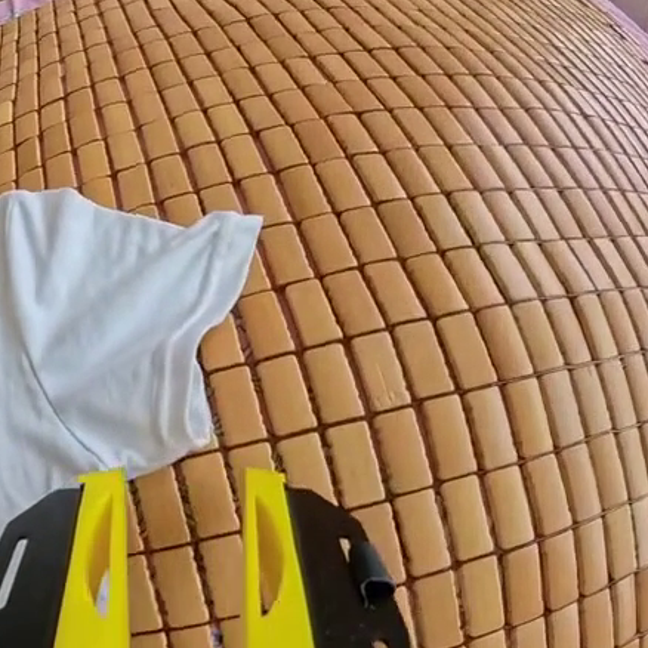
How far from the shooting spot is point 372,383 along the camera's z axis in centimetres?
18.3

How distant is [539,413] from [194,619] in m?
0.181

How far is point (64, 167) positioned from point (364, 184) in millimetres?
178

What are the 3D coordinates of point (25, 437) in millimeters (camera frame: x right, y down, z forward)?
(-140, 46, 156)

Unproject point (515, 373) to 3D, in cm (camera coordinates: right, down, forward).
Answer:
(9.1, 1.7, 19.4)

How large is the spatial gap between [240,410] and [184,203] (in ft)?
0.391

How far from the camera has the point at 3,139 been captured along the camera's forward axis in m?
0.243

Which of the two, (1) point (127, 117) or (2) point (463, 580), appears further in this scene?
(1) point (127, 117)

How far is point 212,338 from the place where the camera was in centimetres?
18.6

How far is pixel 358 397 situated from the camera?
0.181m

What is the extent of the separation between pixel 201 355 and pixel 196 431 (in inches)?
1.40

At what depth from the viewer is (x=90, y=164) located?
22.9 centimetres

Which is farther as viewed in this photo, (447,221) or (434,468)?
(447,221)

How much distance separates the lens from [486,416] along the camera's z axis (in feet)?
0.601

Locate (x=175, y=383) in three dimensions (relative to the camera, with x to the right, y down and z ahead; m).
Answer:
(-0.064, 0.024, 0.172)

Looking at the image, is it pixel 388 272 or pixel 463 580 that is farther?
pixel 388 272

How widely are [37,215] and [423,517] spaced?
0.844ft

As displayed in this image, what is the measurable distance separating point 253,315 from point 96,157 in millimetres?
150

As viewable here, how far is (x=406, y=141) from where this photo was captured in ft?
0.826

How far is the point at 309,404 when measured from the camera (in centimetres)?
17.7

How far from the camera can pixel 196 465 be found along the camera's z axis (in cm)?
16.0
